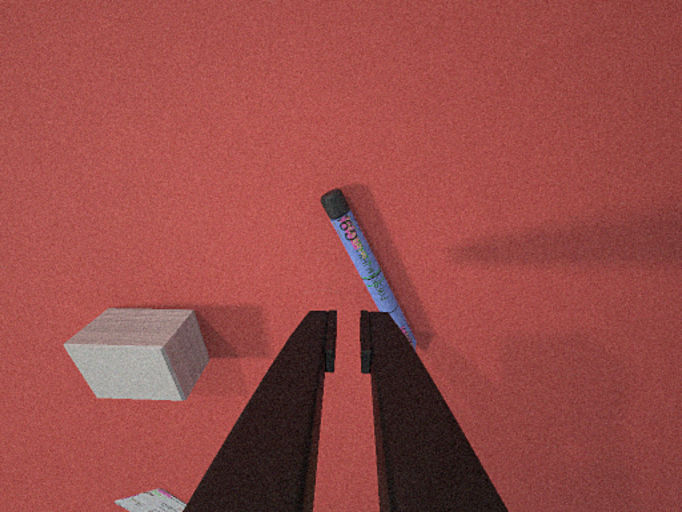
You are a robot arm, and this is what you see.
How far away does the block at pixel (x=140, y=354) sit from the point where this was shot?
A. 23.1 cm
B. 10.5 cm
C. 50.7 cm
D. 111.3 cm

B.

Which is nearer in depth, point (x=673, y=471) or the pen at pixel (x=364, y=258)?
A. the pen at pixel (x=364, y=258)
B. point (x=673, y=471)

A.

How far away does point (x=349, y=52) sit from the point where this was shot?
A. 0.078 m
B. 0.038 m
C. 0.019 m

A.

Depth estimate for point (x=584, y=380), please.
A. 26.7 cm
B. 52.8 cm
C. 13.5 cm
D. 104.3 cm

C.

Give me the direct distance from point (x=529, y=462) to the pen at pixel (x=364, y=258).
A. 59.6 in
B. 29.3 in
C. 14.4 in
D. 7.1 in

D.

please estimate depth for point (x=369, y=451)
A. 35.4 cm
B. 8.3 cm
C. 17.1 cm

C.

